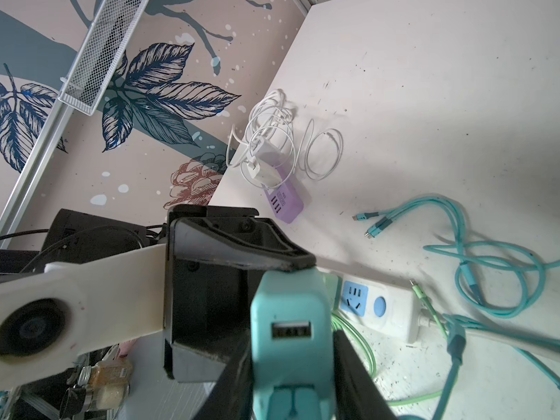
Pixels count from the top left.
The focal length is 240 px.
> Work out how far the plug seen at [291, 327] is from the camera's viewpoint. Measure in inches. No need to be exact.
It's about 3 in away.
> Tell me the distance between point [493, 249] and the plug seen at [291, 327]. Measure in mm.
Best guess: 270 mm.
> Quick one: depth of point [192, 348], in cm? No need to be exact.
13 cm.
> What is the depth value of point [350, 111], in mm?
Approximately 429 mm.
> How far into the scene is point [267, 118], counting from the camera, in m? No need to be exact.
Approximately 0.61 m.
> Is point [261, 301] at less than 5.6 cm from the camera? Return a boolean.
false
